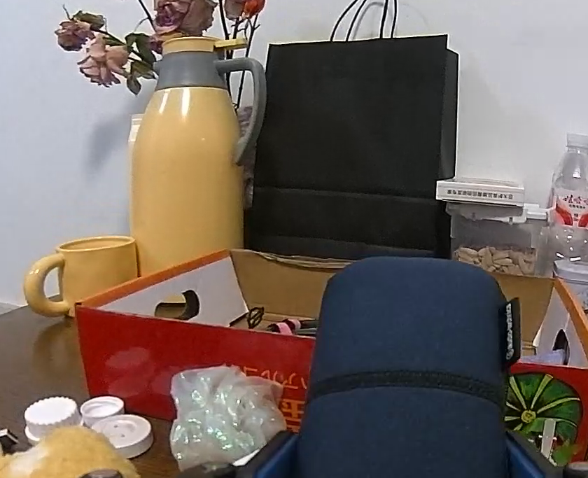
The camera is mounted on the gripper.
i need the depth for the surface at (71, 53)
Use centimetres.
Estimated at 98.9 cm.
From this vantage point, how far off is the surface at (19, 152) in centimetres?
Around 109.0 cm.
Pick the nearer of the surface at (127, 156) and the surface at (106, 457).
The surface at (106, 457) is nearer the lens.
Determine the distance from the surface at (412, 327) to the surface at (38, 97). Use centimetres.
Close to 115.2 cm.
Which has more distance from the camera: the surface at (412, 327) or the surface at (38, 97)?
The surface at (38, 97), by depth.
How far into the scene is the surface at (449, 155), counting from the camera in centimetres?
It's 61.7 cm away.
